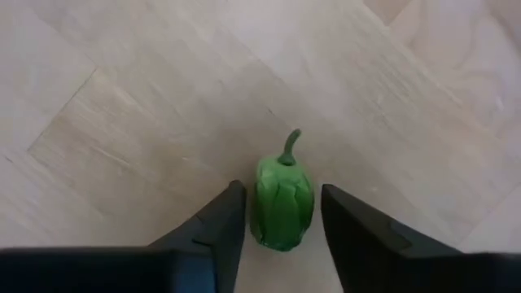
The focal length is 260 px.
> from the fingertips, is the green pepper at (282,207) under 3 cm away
yes
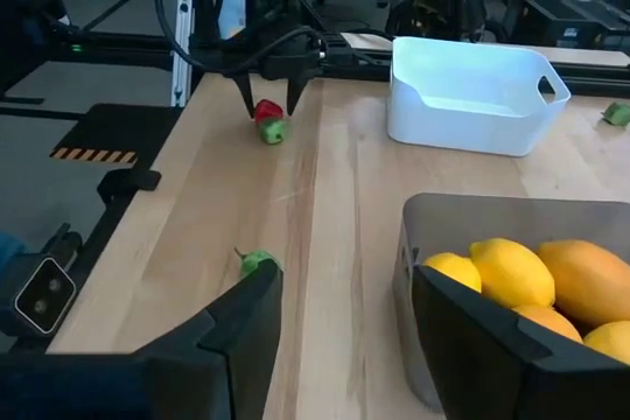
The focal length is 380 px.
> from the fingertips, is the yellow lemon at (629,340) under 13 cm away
no
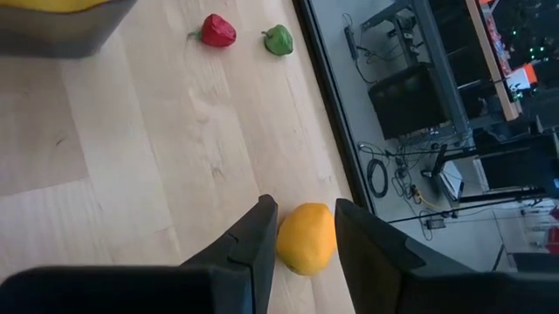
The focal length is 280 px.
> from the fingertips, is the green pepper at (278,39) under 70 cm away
yes
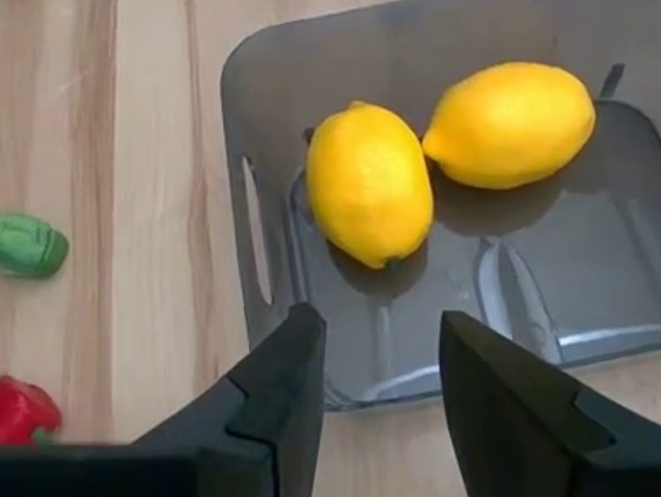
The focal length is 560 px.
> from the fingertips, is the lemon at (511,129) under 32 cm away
yes
